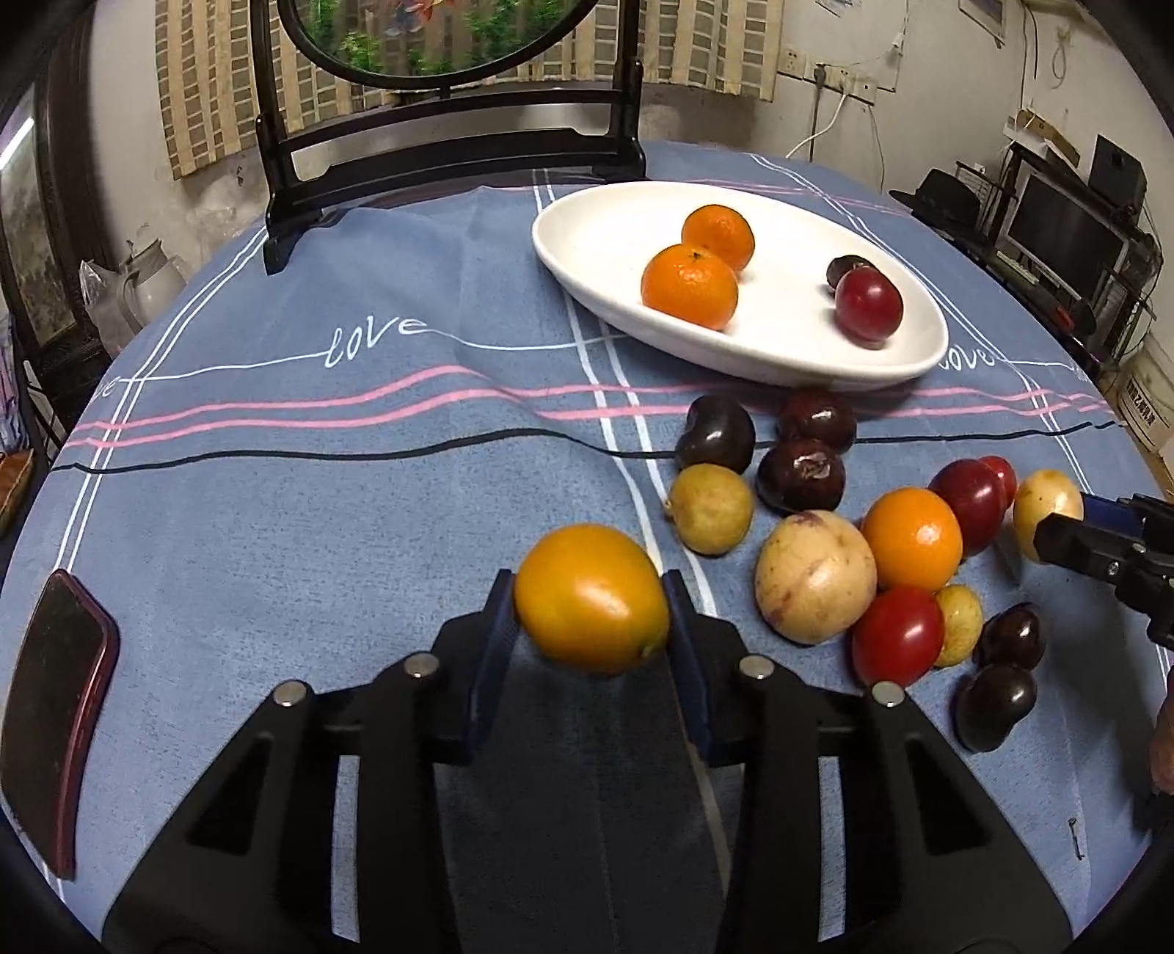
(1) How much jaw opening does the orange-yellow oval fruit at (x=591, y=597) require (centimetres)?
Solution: approximately 3.5 cm
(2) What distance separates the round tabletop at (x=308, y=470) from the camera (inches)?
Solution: approximately 6.1 in
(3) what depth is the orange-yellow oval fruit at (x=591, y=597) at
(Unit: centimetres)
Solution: approximately 9.9 cm
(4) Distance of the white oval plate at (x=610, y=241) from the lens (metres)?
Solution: approximately 0.268 m
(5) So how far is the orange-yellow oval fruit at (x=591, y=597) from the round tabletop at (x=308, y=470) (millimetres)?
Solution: approximately 129 mm
